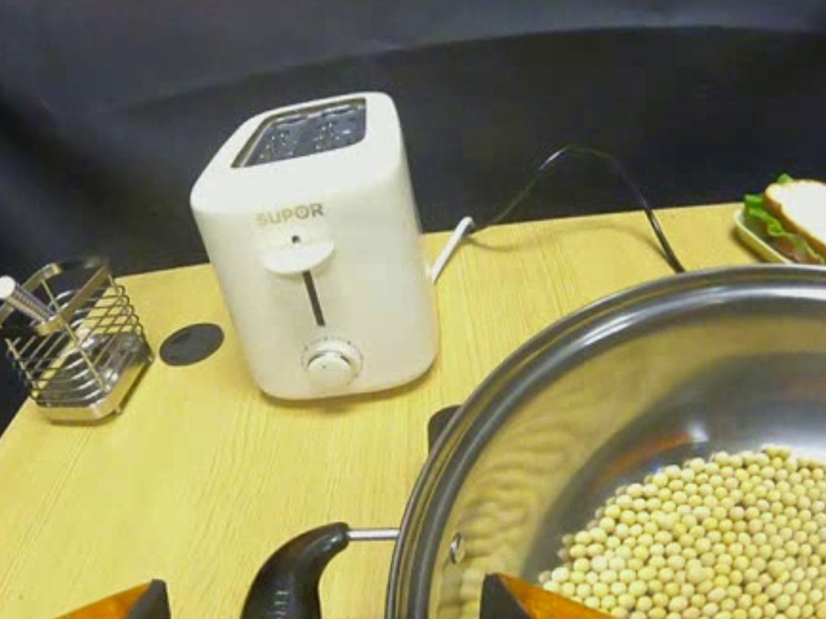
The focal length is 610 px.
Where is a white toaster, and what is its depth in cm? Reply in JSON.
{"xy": [303, 199], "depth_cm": 29.0}
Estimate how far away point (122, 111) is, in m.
0.546
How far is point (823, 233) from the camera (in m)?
0.353
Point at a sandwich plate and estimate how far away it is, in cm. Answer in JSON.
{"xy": [743, 223], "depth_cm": 43.9}
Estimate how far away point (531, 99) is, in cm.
53.8
